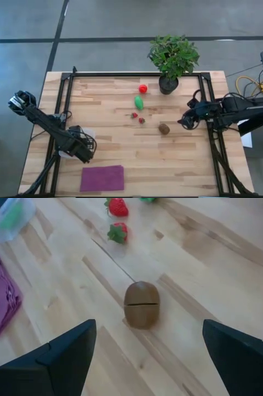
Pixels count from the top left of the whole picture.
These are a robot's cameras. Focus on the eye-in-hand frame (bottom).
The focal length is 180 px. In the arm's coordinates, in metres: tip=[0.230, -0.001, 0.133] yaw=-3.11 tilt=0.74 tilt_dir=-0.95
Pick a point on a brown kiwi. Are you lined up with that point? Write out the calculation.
Brown kiwi: at (141, 304)
Where the gripper would land if lowered vertically: (195, 332)
Gap right in the image: about -0.057 m
Gap up in the image: about 0.035 m
Image right, in the arm's axes = (cos(yaw), sin(yaw)) = (cos(-3.11), sin(-3.11)) = (-1.000, -0.032)
Image up, in the arm's axes = (-sin(yaw), cos(yaw)) = (0.032, -1.000)
Move = gap right * image right + gap up * image up = -0.057 * (-1.000, -0.032) + 0.035 * (0.032, -1.000) = (0.058, -0.033) m
New position = tip + move = (0.230, -0.001) + (0.058, -0.033) = (0.288, -0.034) m
Length of the move = sqrt(0.058^2 + (-0.033)^2) = 0.067 m
Lined up (within 0.02 m)? 0.067 >= 0.02, so no
